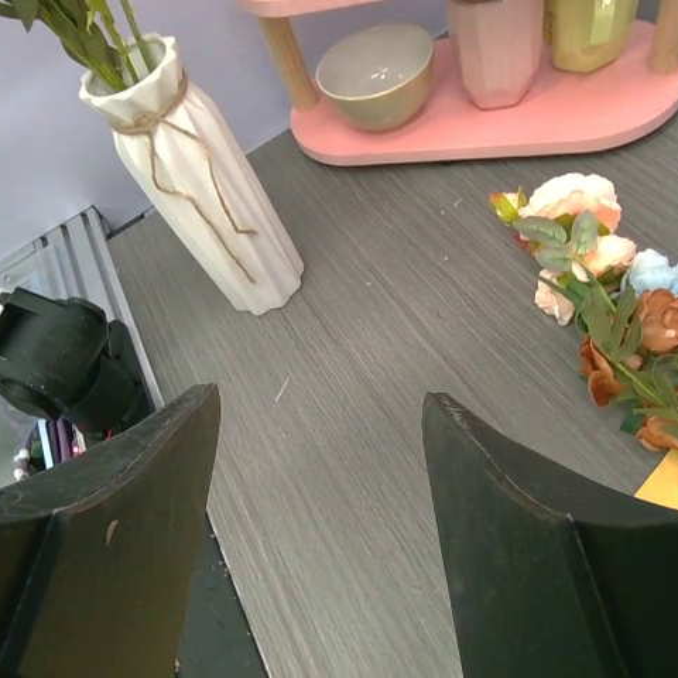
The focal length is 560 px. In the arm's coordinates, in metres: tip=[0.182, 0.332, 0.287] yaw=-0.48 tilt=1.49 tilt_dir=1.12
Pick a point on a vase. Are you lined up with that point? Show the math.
Vase: at (177, 147)
Spot straight below the gripper: (444, 590)
Offset right in the picture: about -0.125 m
Offset up in the picture: about 0.245 m
Picture right, in the arm's axes = (cos(yaw), sin(yaw)) = (cos(-0.48), sin(-0.48)) = (0.887, -0.462)
Picture up, in the arm's axes = (-sin(yaw), cos(yaw)) = (0.462, 0.887)
Move = offset right * picture right + offset up * picture up = -0.125 * (0.887, -0.462) + 0.245 * (0.462, 0.887) = (0.002, 0.275) m
Goal = tip + move = (0.182, 0.332) + (0.002, 0.275) = (0.184, 0.607) m
Length of the move = sqrt(0.002^2 + 0.275^2) = 0.275 m
Lined up (within 0.02 m)? 0.275 >= 0.02, so no
